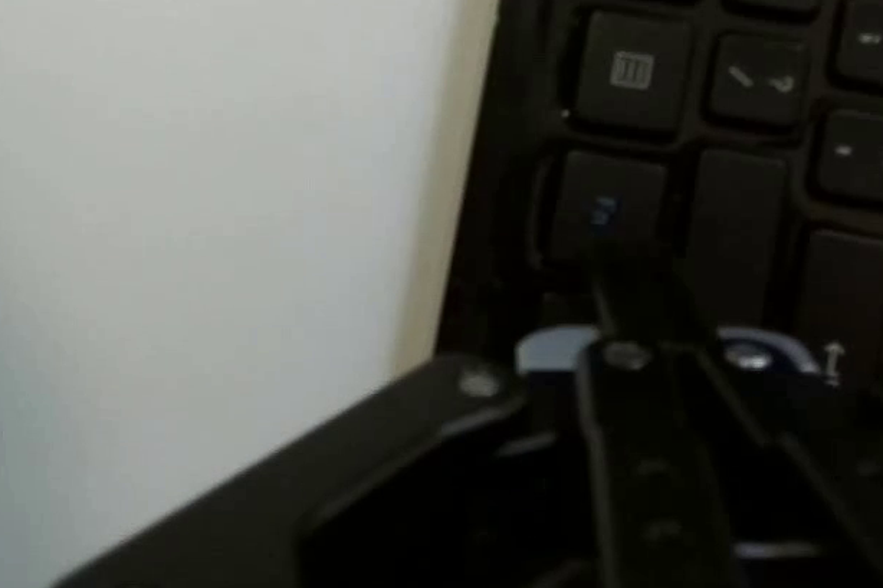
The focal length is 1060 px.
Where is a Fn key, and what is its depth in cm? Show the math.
Location: (603, 204)
Edge pixels: (554, 204), (659, 221)
Size in pixels = sqrt((659 - 554)**2 + (221 - 204)**2) = 106 px
True size ~ 1.7 cm
Distance from the camera = focal length * true size / size in pixels = 1060 * 1.7 / 106 = 17.0 cm
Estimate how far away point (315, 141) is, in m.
0.189
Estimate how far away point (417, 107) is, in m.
0.190
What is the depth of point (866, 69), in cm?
17.2
